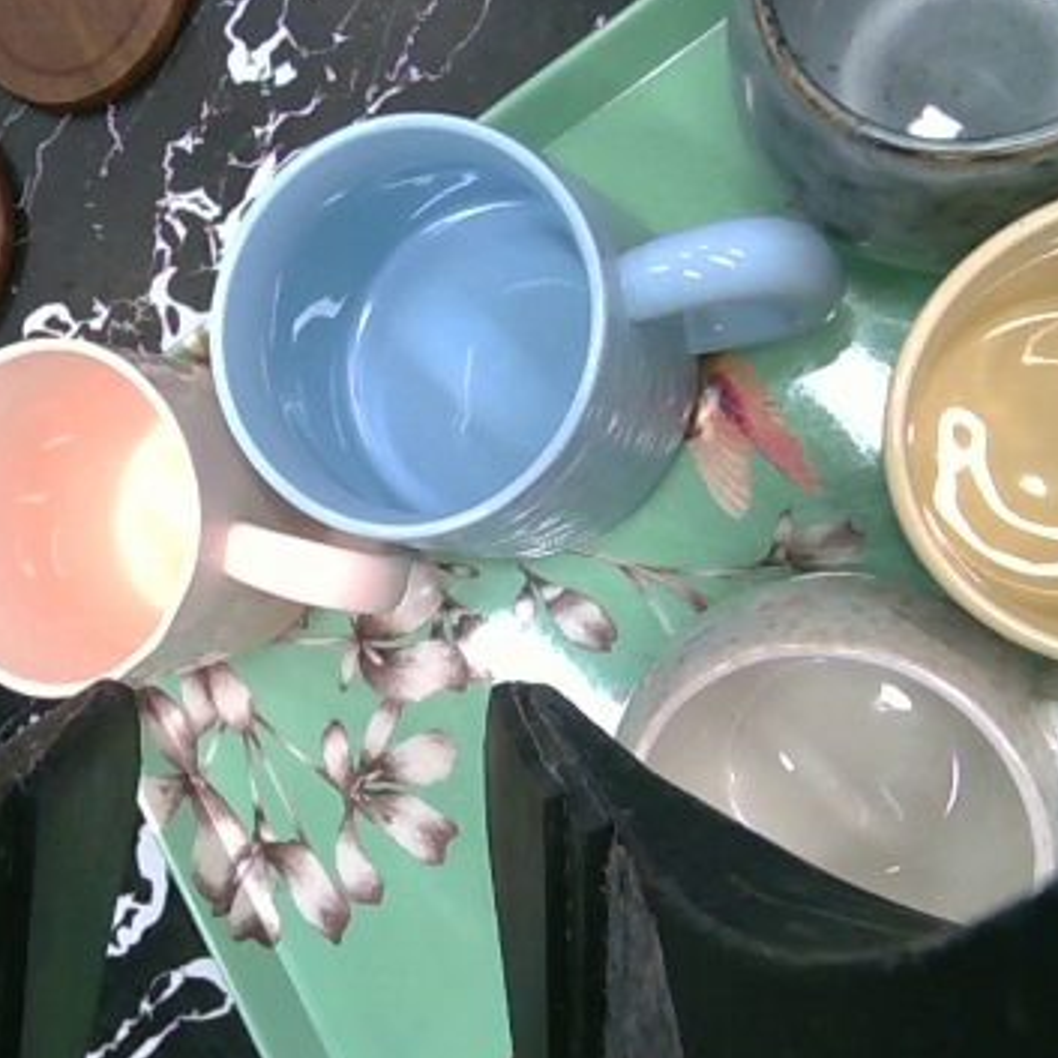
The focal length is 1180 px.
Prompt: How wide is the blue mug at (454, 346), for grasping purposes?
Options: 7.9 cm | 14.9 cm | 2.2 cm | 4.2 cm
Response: 7.9 cm

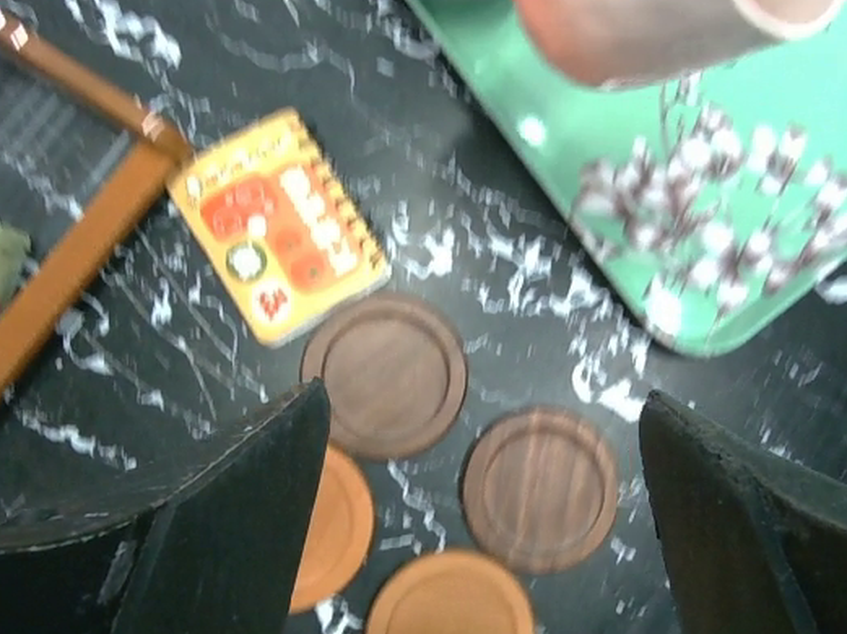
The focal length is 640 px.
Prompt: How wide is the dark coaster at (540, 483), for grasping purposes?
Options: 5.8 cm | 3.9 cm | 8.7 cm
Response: 8.7 cm

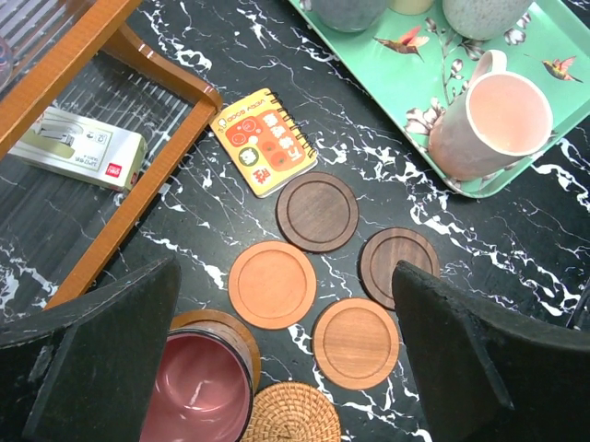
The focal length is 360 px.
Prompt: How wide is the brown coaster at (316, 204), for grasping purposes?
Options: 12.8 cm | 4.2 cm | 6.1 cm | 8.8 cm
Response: 8.8 cm

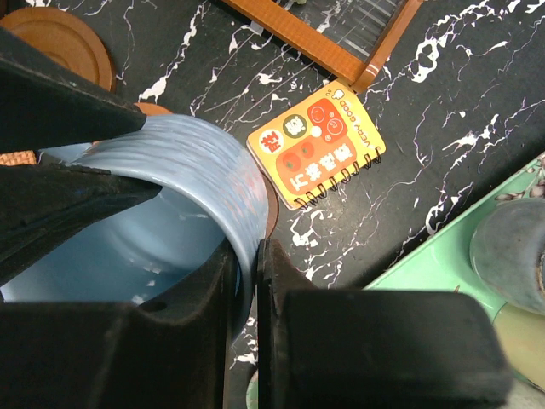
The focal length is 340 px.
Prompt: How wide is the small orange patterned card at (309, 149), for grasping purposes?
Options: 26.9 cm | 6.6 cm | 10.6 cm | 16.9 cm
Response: 10.6 cm

